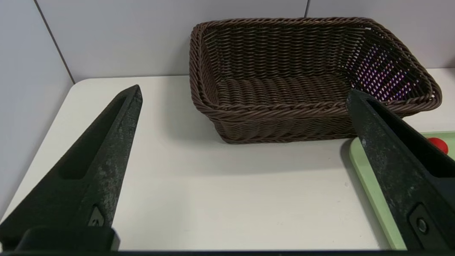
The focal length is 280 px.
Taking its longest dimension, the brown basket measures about 29.5 cm.
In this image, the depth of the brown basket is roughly 47.2 cm.
